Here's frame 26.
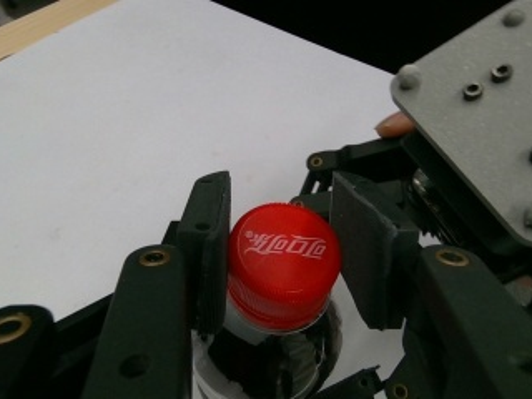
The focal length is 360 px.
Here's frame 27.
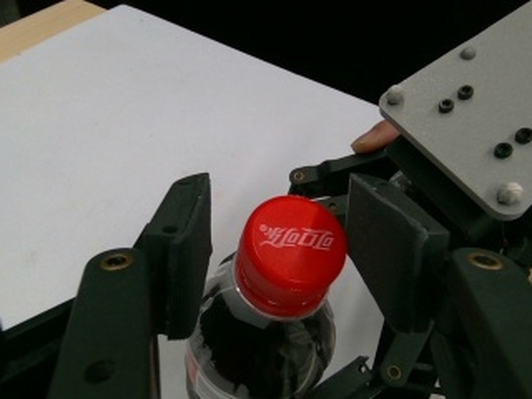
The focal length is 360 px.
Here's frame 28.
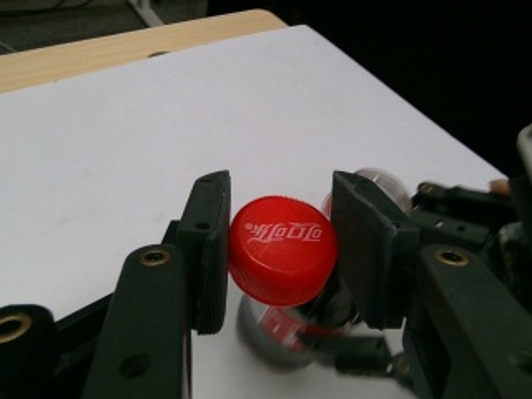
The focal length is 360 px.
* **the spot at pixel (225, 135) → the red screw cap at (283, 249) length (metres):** 0.31
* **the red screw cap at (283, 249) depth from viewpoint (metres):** 0.09
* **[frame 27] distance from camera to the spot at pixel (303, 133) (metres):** 0.43
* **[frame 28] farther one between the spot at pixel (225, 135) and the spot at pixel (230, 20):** spot at pixel (230, 20)
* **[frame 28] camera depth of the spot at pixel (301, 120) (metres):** 0.43
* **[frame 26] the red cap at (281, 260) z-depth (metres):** 0.09
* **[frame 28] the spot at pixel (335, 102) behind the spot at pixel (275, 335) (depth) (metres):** 0.30
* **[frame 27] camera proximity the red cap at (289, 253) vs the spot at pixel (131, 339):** spot at pixel (131, 339)
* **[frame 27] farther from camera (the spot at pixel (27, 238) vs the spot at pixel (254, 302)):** spot at pixel (27, 238)
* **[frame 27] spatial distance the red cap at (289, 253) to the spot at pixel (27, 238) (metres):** 0.28
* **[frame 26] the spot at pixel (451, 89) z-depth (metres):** 0.09
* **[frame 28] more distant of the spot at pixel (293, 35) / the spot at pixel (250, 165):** spot at pixel (293, 35)
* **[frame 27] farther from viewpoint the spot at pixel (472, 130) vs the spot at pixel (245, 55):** spot at pixel (245, 55)
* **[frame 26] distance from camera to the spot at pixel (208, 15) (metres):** 0.49
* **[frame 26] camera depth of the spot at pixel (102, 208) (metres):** 0.29
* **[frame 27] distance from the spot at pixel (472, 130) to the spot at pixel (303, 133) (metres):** 0.33
